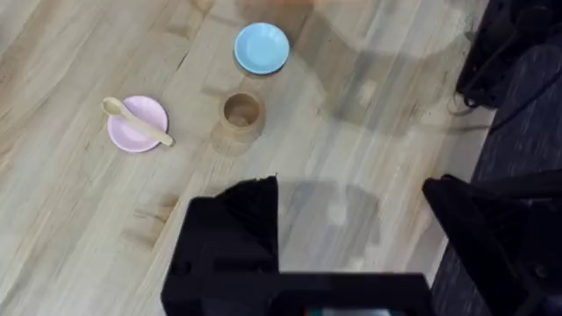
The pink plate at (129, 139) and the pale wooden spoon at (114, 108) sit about 4.6 cm from each other.
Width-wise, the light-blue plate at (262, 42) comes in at 7.8 cm.
